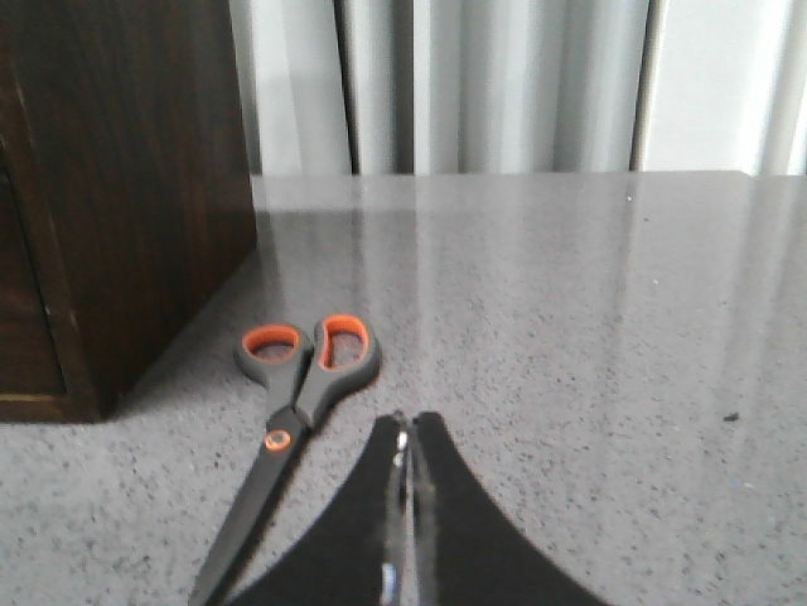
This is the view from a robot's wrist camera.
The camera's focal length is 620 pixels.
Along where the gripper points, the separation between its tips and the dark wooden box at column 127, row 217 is 0.20 metres.
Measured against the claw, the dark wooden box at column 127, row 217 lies left.
